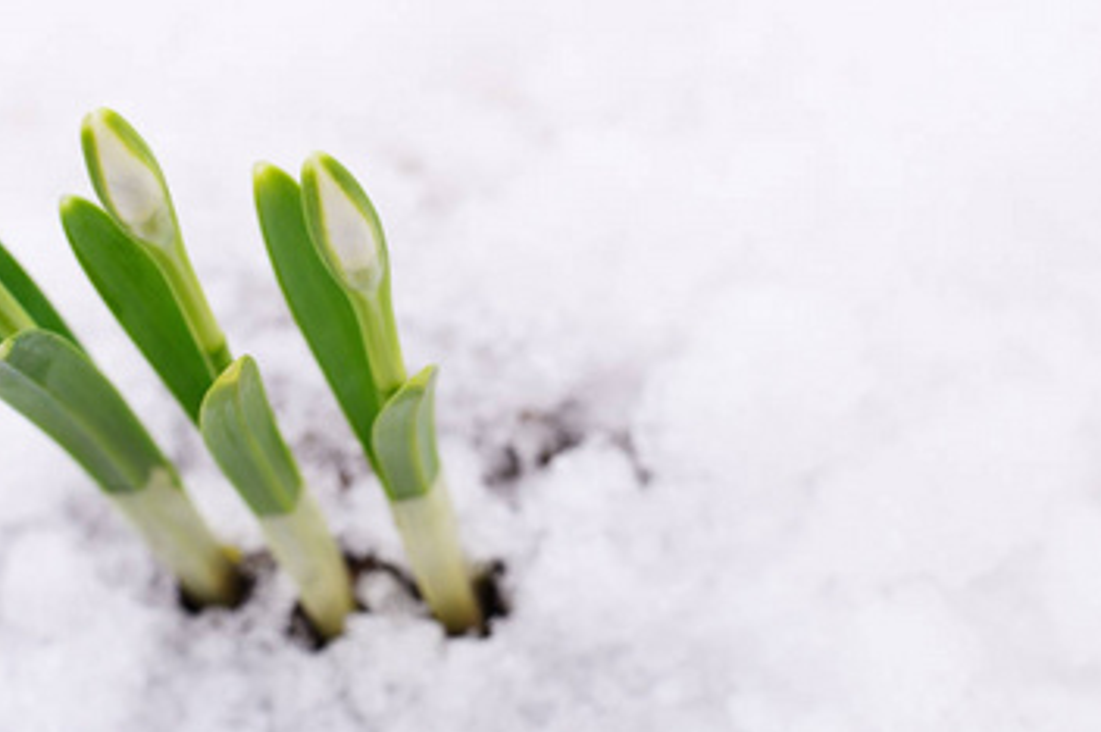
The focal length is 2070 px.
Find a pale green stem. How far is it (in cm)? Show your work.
Location: (439, 558)
Endpoints: (417, 495), (461, 630)
Size in pixels = sqrt((461 - 417)^2 + (630 - 495)^2) = 142 px
True size: about 2.1 cm
Depth = focal length * true size / size in pixels = 2070 * 2.1 / 142 = 30.6 cm
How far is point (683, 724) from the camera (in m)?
0.31
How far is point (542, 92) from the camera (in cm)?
37.4
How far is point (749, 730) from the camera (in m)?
0.31
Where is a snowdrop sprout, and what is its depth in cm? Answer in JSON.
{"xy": [35, 355], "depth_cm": 25.2}
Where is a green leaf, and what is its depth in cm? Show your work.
Location: (317, 301)
Endpoints: (261, 167), (373, 464)
Size in pixels = sqrt((373 - 261)^2 + (464 - 167)^2) = 317 px
True size: about 4.1 cm
Depth = focal length * true size / size in pixels = 2070 * 4.1 / 317 = 26.8 cm
